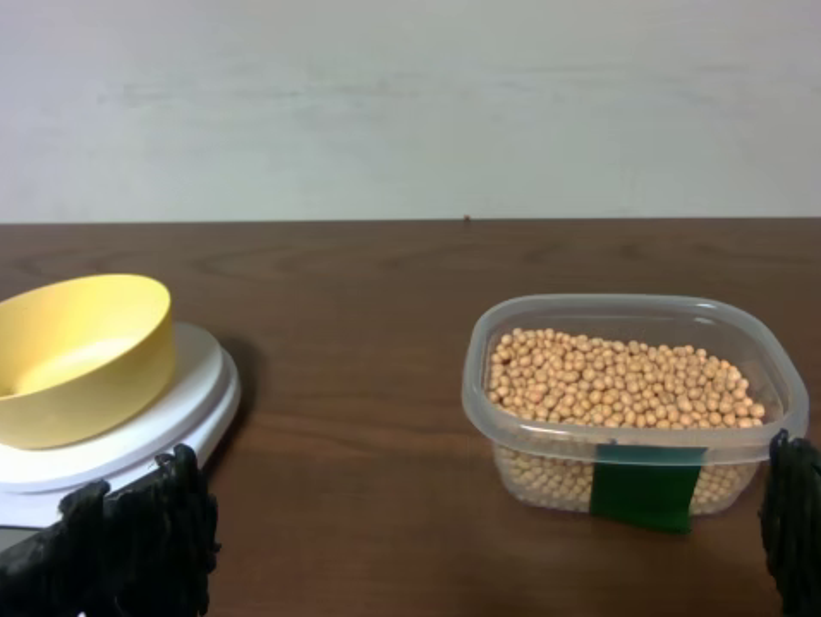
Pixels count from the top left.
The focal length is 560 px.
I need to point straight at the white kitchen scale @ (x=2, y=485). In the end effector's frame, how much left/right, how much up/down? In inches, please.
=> The sideways and vertical offset from the gripper's axis to the white kitchen scale @ (x=2, y=485) is 9.7 inches left and 5.2 inches down.
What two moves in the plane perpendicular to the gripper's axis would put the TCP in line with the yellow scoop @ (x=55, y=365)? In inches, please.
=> To center the yellow scoop @ (x=55, y=365) on the tool axis, the gripper moves 10.3 inches left and 4.1 inches down.
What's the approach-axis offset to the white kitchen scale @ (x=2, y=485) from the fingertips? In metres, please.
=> The white kitchen scale @ (x=2, y=485) is 0.148 metres ahead.
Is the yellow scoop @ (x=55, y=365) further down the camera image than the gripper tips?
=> No.
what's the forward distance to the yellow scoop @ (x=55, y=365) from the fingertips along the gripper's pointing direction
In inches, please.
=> 8.7 inches ahead.
